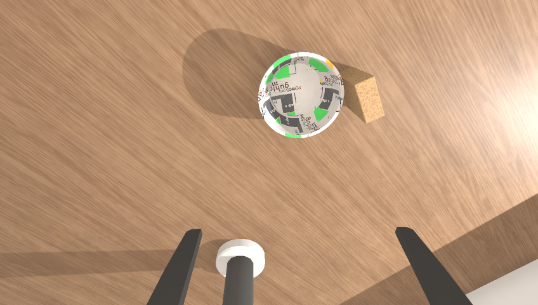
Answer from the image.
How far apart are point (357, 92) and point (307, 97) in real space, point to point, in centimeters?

8.4 centimetres

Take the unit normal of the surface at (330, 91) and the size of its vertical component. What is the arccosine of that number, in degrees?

68 degrees

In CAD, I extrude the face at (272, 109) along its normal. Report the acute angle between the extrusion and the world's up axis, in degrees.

64 degrees

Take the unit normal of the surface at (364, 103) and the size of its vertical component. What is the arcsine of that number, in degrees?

89 degrees

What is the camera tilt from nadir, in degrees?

26 degrees

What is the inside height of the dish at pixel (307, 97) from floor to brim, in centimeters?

4.3 centimetres

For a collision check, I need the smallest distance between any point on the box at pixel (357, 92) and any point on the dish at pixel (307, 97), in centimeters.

0.5 centimetres

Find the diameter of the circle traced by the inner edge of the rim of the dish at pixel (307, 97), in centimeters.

9.7 centimetres

